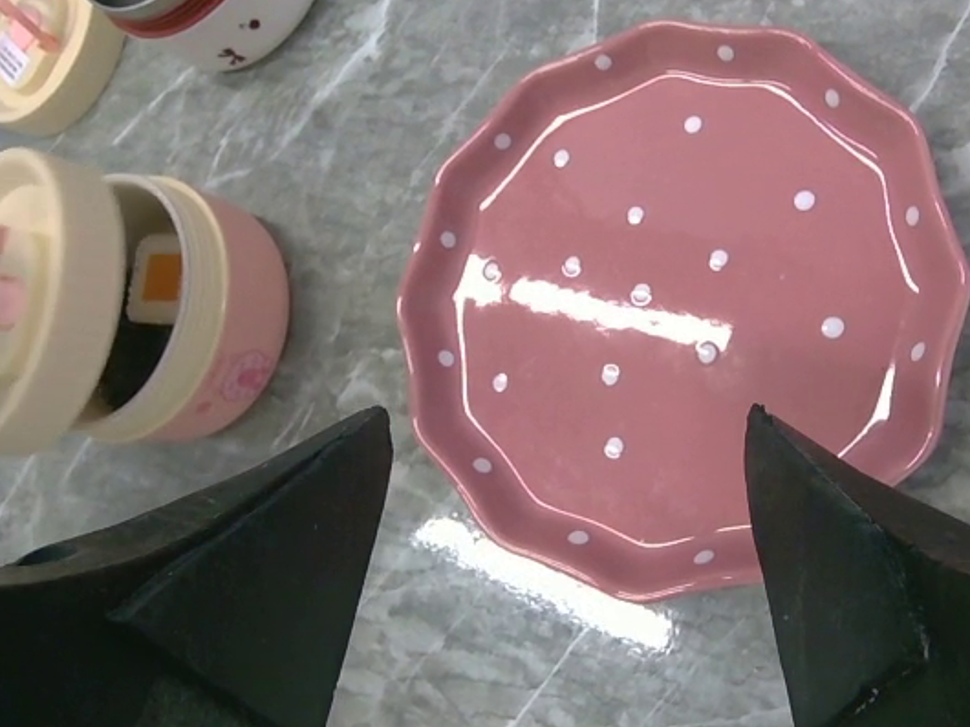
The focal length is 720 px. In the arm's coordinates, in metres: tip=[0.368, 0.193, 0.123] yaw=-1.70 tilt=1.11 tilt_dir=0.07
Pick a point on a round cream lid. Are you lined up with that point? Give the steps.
Round cream lid: pixel (55, 224)
Where the gripper would land if lowered straight down: (694, 448)
Gap right in the picture ≈ -0.196 m
Gap up in the picture ≈ 0.075 m
Picture right, in the arm's axes = (cos(yaw), sin(yaw)) = (cos(-1.70), sin(-1.70)) = (-0.129, -0.992)
Picture up, in the arm's axes = (-sin(yaw), cos(yaw)) = (0.992, -0.129)
Move = gap right · picture right + gap up · picture up = -0.196 · (-0.129, -0.992) + 0.075 · (0.992, -0.129) = (0.100, 0.185) m
Target = tip + move = (0.368, 0.193) + (0.100, 0.185) = (0.468, 0.378) m
Length of the move = √(0.100² + 0.185²) = 0.210 m
Lined up (within 0.02 m)? 0.210 ≥ 0.02, so no
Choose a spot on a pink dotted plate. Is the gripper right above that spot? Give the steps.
Pink dotted plate: pixel (690, 227)
Where the gripper would land if lowered straight down: (694, 448)
Gap right in the picture ≈ 0.002 m
Gap up in the picture ≈ 0.076 m
Picture right, in the arm's axes = (cos(yaw), sin(yaw)) = (cos(-1.70), sin(-1.70)) = (-0.129, -0.992)
Picture up, in the arm's axes = (-sin(yaw), cos(yaw)) = (0.992, -0.129)
Move = gap right · picture right + gap up · picture up = 0.002 · (-0.129, -0.992) + 0.076 · (0.992, -0.129) = (0.075, -0.012) m
Target = tip + move = (0.368, 0.193) + (0.075, -0.012) = (0.443, 0.181) m
Length of the move = √(0.075² + (-0.012)²) = 0.076 m
Lined up (within 0.02 m)? 0.076 ≥ 0.02, so no
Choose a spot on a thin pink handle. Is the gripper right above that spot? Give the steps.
Thin pink handle: pixel (48, 41)
Where the gripper would land if lowered straight down: (694, 448)
Gap right in the picture ≈ -0.359 m
Gap up in the picture ≈ 0.233 m
Picture right, in the arm's axes = (cos(yaw), sin(yaw)) = (cos(-1.70), sin(-1.70)) = (-0.129, -0.992)
Picture up, in the arm's axes = (-sin(yaw), cos(yaw)) = (0.992, -0.129)
Move = gap right · picture right + gap up · picture up = -0.359 · (-0.129, -0.992) + 0.233 · (0.992, -0.129) = (0.277, 0.326) m
Target = tip + move = (0.368, 0.193) + (0.277, 0.326) = (0.645, 0.519) m
Length of the move = √(0.277² + 0.326²) = 0.428 m
Lined up (within 0.02 m)? 0.428 ≥ 0.02, so no
